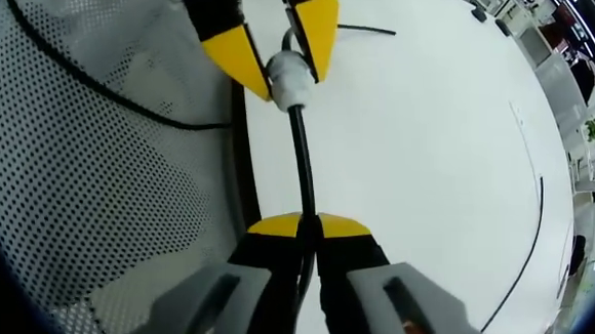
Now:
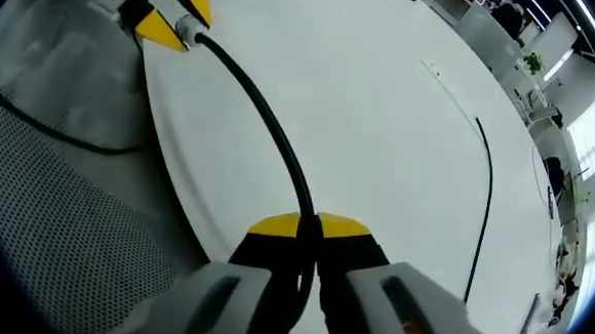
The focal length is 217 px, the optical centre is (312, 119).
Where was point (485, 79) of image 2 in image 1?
[553, 137]
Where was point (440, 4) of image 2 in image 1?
[524, 44]
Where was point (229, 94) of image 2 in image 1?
[337, 92]
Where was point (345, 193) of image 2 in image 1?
[426, 228]
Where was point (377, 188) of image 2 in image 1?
[452, 228]
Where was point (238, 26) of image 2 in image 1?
[351, 18]
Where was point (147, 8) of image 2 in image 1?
moved
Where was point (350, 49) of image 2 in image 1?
[455, 75]
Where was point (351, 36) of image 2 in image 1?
[456, 61]
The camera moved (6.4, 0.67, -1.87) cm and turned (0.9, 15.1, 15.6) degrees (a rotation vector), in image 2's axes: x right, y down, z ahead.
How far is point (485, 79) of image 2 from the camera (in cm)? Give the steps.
Same point in image 1: (553, 137)
Lens distortion: too large to triangulate
Depth ≈ 67.0 cm
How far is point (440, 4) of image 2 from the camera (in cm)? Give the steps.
Same point in image 1: (524, 44)
Lens distortion: too large to triangulate
Depth ≈ 165.2 cm
